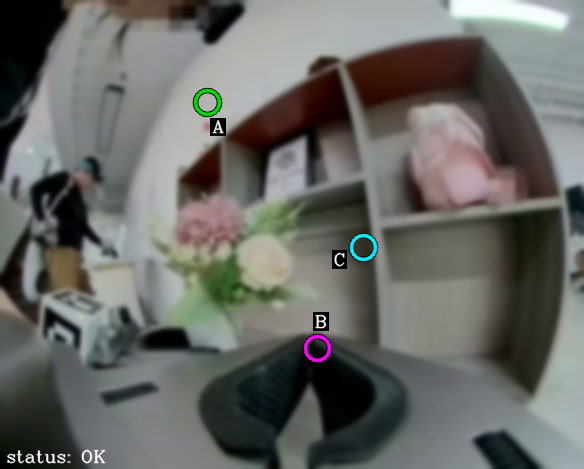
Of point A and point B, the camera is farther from point A.
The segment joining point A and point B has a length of 108.0 cm.
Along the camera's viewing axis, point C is 33.4 cm out.
